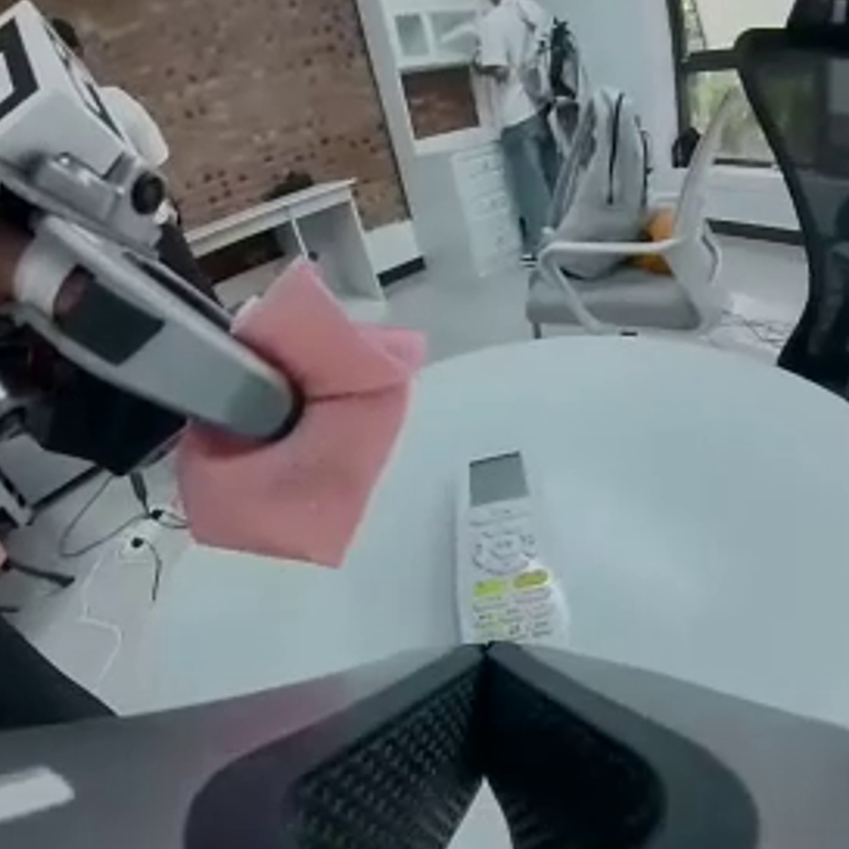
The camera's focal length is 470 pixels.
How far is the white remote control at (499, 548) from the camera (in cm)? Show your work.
True span ≈ 4.8 cm
Edge pixels: (455, 548), (545, 548)
Span in the image = 545 - 455 = 90 px
Distance = focal length · true span / span in the image = 470 · 4.8 / 90 = 25.1 cm
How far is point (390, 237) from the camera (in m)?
3.057
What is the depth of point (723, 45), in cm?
244.6
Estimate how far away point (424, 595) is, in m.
0.246
